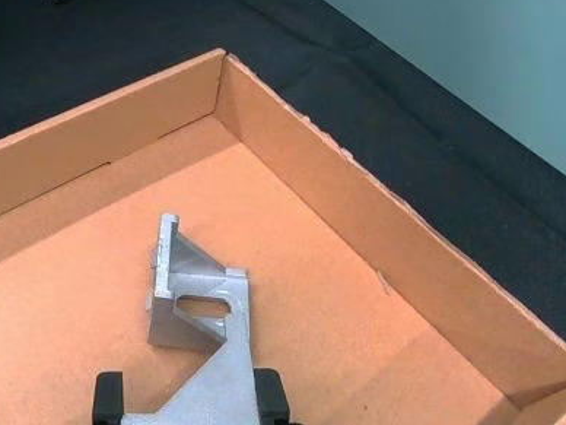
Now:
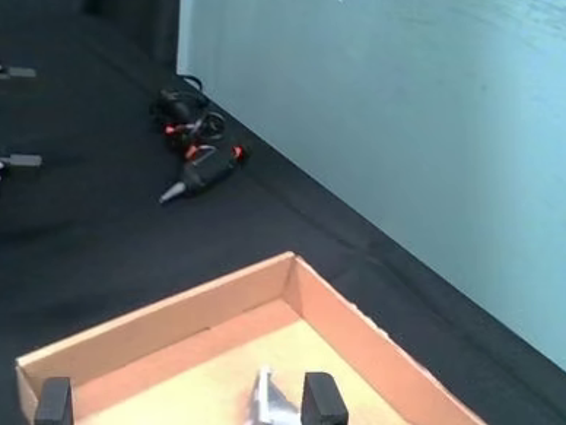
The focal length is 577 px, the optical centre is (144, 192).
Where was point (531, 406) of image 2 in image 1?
[538, 236]
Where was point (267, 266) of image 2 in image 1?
[186, 70]
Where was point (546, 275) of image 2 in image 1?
[546, 73]
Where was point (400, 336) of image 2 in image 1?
[370, 158]
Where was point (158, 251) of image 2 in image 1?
[46, 65]
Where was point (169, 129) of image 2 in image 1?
out of view
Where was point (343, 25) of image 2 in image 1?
out of view
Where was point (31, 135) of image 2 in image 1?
out of view
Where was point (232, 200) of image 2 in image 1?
out of view
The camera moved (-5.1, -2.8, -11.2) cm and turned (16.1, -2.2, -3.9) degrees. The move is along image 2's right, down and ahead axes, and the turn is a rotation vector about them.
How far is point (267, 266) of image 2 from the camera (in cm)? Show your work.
In image 1: (186, 70)
Lens distortion: small
With the camera's turn undone = (186, 70) rotated by (-16.1, 2.2, 3.9) degrees = (210, 238)
Shift in x = 210 − 267 = -57 px
Pixels from centre = 210 − 144 = 66 px
Depth = (focal length × move right − pixels from centre × move ahead) / shift = (577 × (-5.1) − 66 × (-11.2)) / (-57) = (-2942.7 − (-739.2)) / (-57) = -2203.5 / (-57) = 38.7 cm
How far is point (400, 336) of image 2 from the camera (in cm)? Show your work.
In image 1: (370, 158)
Lens distortion: small
With the camera's turn undone = (370, 158) rotated by (-16.1, 2.2, 3.9) degrees = (399, 340)
Shift in y = 340 − 336 = 4 px, too small to triangulate
Estimated depth ≈ 39.3 cm
